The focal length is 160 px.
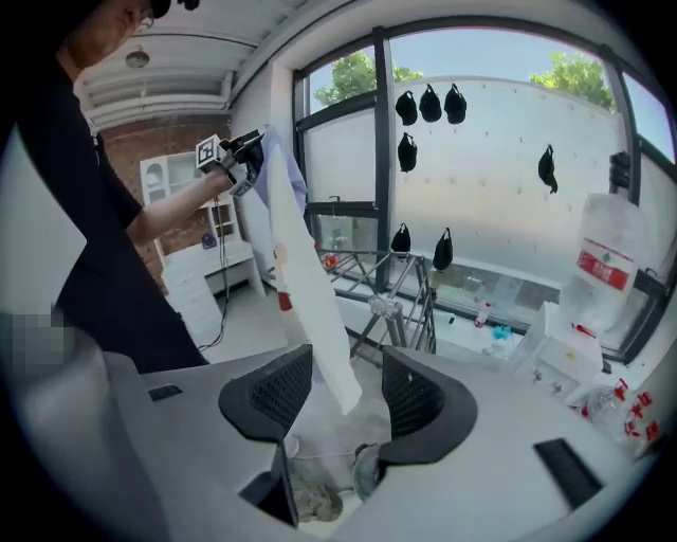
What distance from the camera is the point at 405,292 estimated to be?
1.284m

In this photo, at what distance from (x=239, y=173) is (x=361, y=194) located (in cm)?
103.4

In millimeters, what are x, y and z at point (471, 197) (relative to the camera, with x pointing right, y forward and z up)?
(751, 778, 443)

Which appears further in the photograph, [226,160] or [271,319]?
[271,319]

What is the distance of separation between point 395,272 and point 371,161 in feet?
2.960

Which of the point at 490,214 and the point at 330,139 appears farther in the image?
the point at 330,139

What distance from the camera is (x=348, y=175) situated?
1.183 m

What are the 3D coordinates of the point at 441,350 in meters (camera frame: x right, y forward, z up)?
(0.618, 0.898, -0.529)

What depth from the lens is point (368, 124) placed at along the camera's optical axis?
0.913m

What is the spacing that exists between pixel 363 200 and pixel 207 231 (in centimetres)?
205.5

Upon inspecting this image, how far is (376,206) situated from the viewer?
3.619ft

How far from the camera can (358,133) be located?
98.7 cm

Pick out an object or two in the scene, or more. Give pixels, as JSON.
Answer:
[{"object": "hanging garment", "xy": [303, 275]}]

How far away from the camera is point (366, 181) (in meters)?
1.117

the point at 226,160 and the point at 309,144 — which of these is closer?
the point at 226,160

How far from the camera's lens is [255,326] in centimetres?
153.6

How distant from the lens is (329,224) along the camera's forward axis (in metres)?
1.577

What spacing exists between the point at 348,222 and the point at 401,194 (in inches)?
21.53
